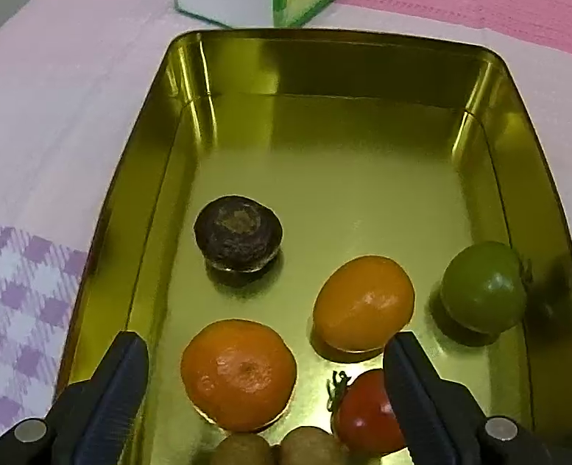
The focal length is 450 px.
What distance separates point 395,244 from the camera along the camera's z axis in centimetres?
20.5

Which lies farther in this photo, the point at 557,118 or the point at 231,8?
the point at 231,8

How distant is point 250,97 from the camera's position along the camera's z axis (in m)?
0.254

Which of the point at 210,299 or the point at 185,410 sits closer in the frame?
the point at 185,410

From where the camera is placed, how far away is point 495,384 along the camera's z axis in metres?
0.170

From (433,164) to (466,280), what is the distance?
0.083 meters

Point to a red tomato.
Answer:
(366, 415)

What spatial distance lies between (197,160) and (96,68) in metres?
0.124

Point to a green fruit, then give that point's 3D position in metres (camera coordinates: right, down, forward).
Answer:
(484, 286), at (0.076, 0.021, 0.162)

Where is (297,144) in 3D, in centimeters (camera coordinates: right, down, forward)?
(0.6, -4.6, 23.5)

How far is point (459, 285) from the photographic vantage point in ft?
0.552

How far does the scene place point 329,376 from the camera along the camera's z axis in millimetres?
175

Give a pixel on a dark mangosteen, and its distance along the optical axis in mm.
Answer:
(238, 232), 183 mm

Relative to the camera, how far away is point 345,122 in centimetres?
24.3

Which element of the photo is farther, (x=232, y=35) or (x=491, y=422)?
(x=232, y=35)

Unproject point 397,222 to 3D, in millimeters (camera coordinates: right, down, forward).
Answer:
(53, -5, 211)

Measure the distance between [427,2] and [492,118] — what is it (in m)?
0.158

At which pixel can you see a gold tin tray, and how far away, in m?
(344,69), 0.234 m

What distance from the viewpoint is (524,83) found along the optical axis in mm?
268

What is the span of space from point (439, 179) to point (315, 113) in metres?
0.077

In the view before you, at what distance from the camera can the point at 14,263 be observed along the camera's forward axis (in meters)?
0.200
